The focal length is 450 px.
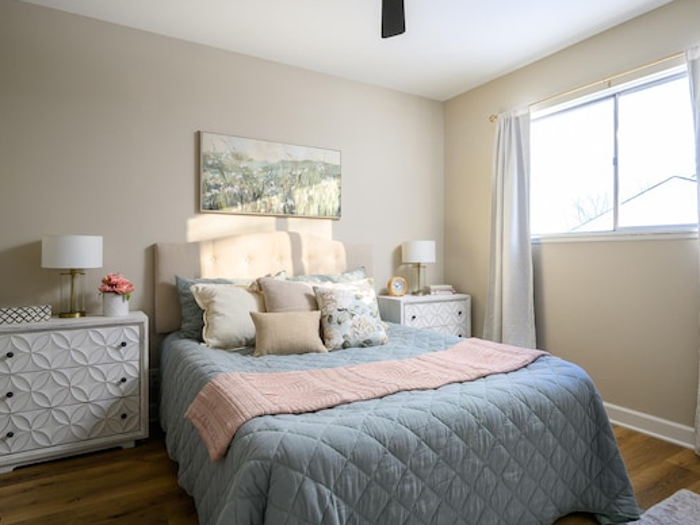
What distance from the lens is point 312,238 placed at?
3.53 meters

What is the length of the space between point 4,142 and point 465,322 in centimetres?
344

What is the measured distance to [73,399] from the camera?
2.49m

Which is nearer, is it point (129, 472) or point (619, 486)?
point (619, 486)

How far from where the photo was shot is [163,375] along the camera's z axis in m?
2.75

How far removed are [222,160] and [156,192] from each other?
493 mm

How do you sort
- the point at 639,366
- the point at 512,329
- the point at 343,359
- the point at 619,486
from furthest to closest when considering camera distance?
1. the point at 512,329
2. the point at 639,366
3. the point at 343,359
4. the point at 619,486

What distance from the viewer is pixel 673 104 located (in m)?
2.62

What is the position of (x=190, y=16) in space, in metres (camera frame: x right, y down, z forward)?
(-0.98, -1.52, 2.85)

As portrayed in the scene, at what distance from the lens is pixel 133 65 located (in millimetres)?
3018

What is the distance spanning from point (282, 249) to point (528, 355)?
194cm

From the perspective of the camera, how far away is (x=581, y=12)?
2.70 metres

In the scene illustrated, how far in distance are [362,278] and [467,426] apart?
1.93 metres

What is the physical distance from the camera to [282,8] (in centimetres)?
273

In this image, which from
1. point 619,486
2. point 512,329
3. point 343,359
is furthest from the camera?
point 512,329

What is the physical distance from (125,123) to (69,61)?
1.47 feet

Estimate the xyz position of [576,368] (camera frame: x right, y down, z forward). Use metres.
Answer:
(1.00, 0.47, 1.95)

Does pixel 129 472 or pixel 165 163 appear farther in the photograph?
pixel 165 163

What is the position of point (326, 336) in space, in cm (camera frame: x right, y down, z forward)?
(-12, 42, 257)

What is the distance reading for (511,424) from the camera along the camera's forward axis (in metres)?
1.59

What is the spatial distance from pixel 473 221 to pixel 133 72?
2.80 meters

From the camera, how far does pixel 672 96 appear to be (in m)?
2.62

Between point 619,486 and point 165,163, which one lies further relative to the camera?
point 165,163
